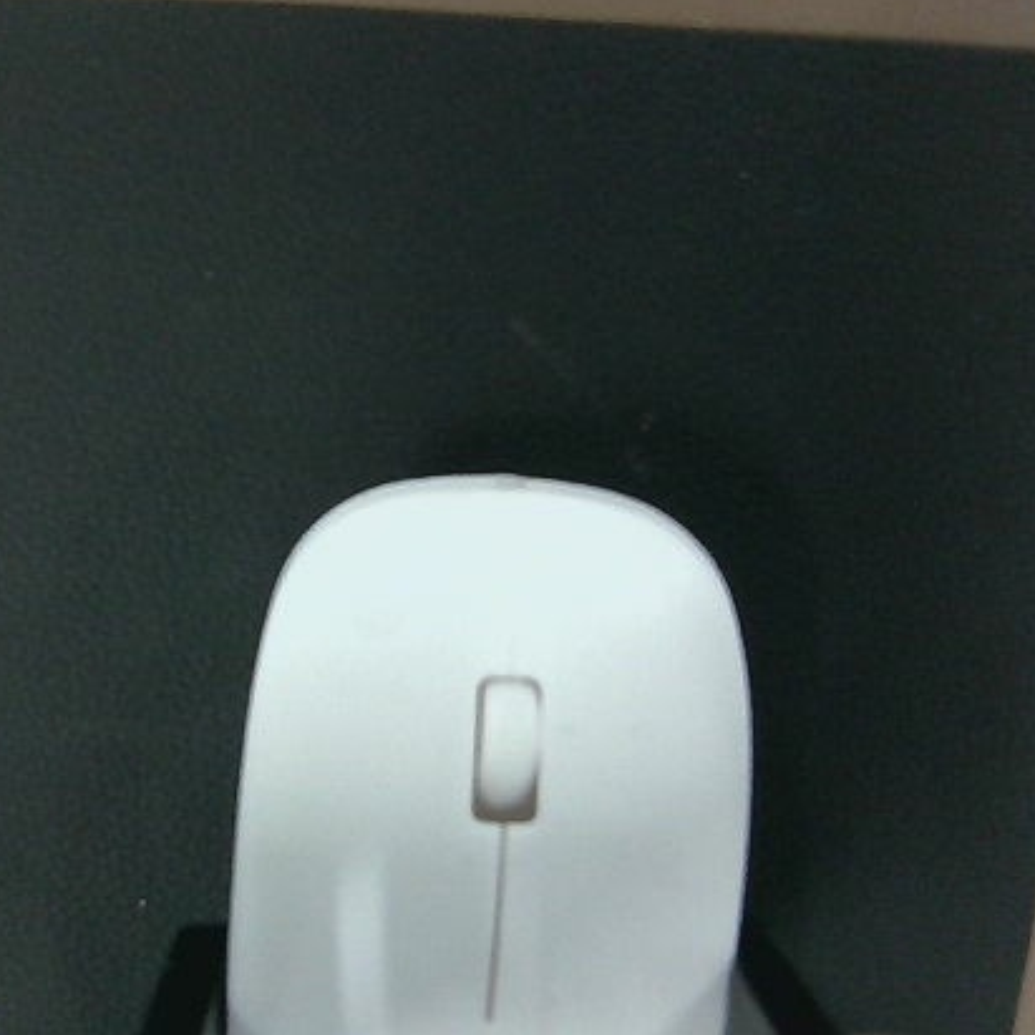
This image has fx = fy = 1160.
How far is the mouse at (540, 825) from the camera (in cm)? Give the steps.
Physical span: about 5.7 cm
Edges: (238, 808), (746, 837)
Span in pixels = sqrt((746 - 238)^2 + (837 - 808)^2) = 509 px
Depth = focal length * physical span / span in pixels = 1160 * 5.7 / 509 = 13.0 cm
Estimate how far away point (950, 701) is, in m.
0.163
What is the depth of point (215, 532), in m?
0.156
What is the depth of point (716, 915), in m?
0.129
